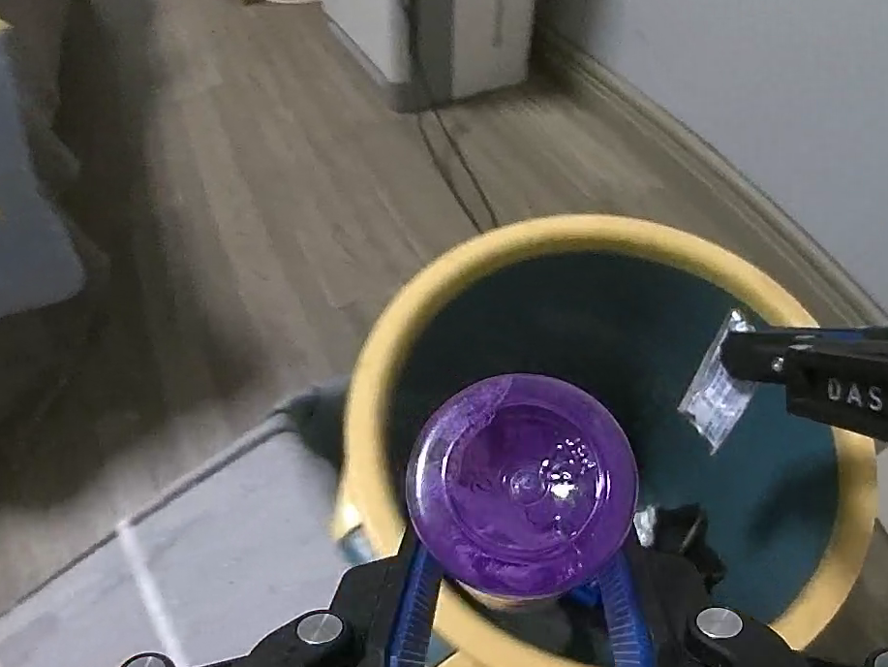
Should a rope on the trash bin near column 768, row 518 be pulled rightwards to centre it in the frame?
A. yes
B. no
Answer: B. no
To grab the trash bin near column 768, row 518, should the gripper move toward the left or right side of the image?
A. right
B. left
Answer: A. right
